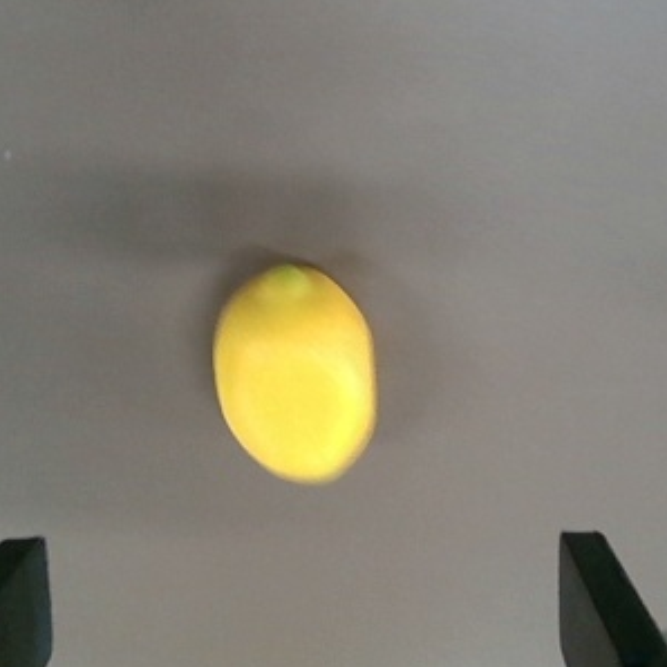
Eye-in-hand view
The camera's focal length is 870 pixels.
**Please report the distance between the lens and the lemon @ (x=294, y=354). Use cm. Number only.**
32.4

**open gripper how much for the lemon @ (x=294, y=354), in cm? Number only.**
6.0

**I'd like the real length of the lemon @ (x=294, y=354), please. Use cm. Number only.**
8.6

